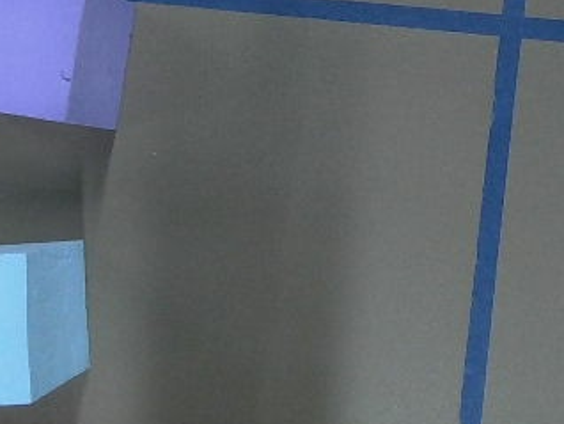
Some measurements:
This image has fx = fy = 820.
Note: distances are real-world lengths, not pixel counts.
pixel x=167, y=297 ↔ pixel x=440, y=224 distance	0.133 metres
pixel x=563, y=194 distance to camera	0.369 metres
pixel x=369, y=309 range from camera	0.383 metres
